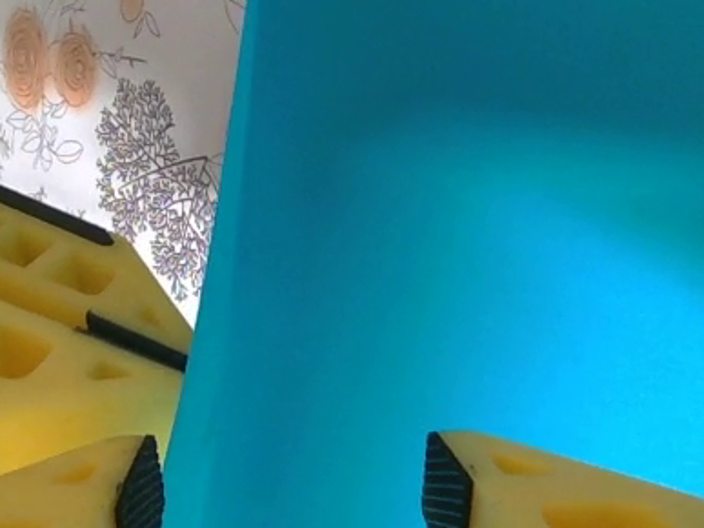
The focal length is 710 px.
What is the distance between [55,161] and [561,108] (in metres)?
0.20

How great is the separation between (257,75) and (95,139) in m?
0.10

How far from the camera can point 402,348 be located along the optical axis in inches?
6.36

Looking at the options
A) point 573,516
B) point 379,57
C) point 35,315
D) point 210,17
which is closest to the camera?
point 573,516

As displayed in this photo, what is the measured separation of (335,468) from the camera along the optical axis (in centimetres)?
17.7

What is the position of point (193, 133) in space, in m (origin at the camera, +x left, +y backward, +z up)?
(0.047, -0.203, 0.038)

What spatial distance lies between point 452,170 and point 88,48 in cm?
15.2

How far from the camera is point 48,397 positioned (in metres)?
0.10

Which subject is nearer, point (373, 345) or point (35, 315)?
point (35, 315)

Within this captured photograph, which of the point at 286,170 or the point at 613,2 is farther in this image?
the point at 286,170

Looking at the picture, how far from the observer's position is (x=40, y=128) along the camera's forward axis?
0.26 metres

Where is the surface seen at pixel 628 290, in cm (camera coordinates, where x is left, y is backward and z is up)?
(-4.8, -12.9, -0.4)

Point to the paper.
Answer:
(553, 159)

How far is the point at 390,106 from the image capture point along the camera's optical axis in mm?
151

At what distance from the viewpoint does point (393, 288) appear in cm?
16.0

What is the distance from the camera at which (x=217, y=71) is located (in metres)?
0.19

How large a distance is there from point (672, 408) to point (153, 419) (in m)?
0.09

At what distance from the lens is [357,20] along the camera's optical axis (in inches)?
5.96
